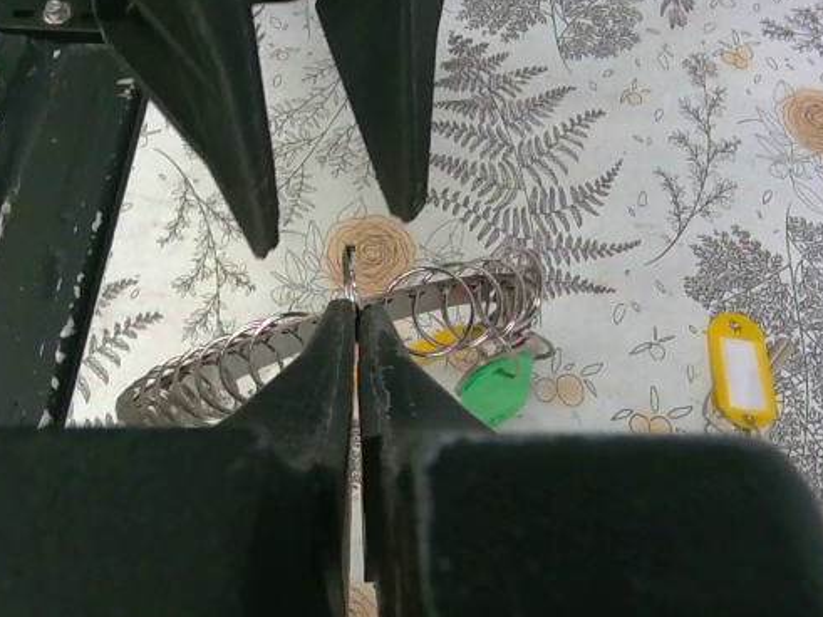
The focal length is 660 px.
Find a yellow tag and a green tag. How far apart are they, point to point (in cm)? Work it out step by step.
Yellow tag: pixel (745, 394), depth ~ 25.4 cm
Green tag: pixel (495, 394), depth ~ 24.9 cm
Difference in the image plane ~ 9.9 cm
Depth difference = 25.4 - 24.9 = 0.5 cm
Straight-line distance = sqrt(difference in the image plane**2 + depth difference**2) = sqrt(9.9**2 + 0.5**2) = 9.9 cm
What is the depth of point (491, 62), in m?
0.335
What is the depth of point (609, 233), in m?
0.291
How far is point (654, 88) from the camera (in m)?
0.329
